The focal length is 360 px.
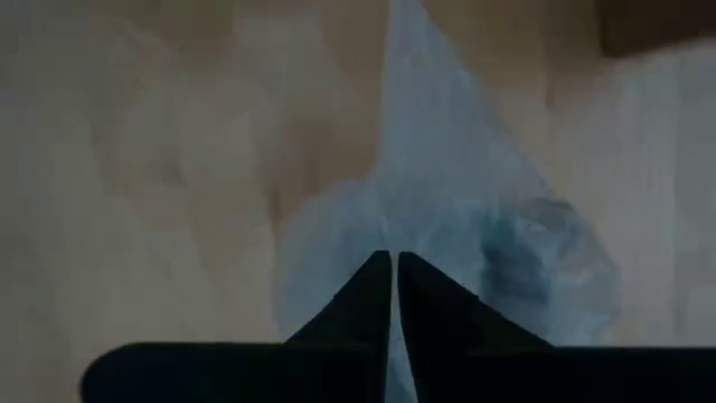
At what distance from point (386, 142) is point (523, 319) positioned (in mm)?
150

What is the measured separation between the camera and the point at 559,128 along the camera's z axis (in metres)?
0.226

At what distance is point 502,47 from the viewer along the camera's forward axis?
0.701 feet

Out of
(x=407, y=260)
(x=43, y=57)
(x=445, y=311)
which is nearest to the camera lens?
(x=445, y=311)

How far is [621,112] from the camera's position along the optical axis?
0.229 metres

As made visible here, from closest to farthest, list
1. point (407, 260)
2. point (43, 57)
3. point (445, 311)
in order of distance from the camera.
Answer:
1. point (445, 311)
2. point (407, 260)
3. point (43, 57)

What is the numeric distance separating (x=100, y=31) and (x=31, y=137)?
67 mm

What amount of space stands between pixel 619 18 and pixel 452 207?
0.137 m

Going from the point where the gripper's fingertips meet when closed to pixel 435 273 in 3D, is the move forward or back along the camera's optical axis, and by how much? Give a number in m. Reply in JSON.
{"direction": "back", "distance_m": 0.023}

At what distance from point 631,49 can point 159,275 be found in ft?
0.981

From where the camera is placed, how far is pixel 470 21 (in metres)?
0.209

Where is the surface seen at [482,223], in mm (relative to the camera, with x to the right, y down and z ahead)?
(77, 13, 227)

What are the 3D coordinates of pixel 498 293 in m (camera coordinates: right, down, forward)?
(0.090, 0.059, 0.237)

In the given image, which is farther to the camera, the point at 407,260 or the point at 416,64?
the point at 416,64

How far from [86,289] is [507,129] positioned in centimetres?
26.6

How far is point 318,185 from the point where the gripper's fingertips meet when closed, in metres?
0.114

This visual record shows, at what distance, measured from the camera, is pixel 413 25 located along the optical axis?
0.675 feet

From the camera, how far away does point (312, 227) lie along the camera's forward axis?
0.217m

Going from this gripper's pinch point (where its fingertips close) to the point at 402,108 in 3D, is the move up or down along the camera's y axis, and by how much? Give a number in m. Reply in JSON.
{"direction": "up", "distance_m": 0.074}

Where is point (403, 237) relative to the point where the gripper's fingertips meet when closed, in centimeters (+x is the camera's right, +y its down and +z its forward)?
(1.6, 0.3, 11.2)

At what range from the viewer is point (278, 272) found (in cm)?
21.8

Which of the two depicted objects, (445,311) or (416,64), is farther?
(416,64)

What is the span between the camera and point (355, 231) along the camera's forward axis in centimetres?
21.9

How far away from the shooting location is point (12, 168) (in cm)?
19.3

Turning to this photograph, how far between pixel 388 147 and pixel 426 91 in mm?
40

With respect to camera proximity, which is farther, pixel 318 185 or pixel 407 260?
pixel 318 185

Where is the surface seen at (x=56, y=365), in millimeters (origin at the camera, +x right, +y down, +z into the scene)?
(-179, 96, 212)
